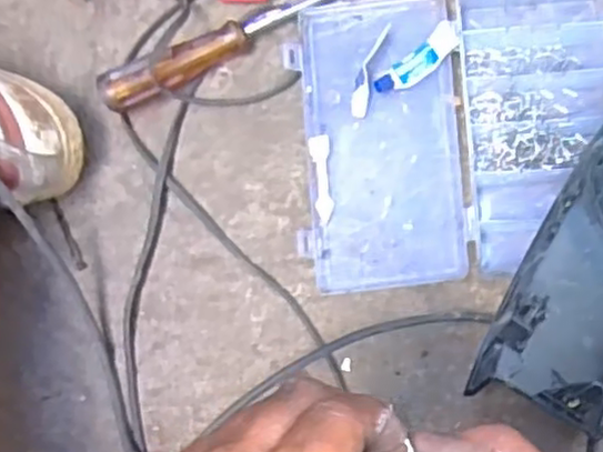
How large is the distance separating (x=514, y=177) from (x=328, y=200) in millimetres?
133

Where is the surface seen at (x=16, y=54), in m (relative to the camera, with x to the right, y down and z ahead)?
(-0.204, -0.119, 0.622)

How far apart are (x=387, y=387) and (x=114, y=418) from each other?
0.625 ft

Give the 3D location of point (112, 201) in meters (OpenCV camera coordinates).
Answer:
(-0.130, -0.013, 0.572)

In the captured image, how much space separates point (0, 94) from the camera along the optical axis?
1.707ft

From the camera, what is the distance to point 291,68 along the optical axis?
57.0 cm

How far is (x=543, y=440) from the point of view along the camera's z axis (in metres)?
0.464

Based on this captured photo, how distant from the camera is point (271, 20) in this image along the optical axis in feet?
1.926

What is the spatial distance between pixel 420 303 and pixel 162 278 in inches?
7.19

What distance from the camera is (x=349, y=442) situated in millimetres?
239

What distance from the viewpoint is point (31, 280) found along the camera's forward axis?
0.567 m

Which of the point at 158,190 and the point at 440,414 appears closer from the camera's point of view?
the point at 440,414

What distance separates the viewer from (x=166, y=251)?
1.815 ft

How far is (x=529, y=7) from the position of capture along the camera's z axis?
558 mm

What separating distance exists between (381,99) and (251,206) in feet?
0.395

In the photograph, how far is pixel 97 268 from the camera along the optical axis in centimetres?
56.3

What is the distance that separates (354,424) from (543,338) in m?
0.224

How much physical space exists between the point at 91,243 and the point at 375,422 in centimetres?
36.3

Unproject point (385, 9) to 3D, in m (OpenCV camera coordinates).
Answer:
(0.065, -0.153, 0.569)
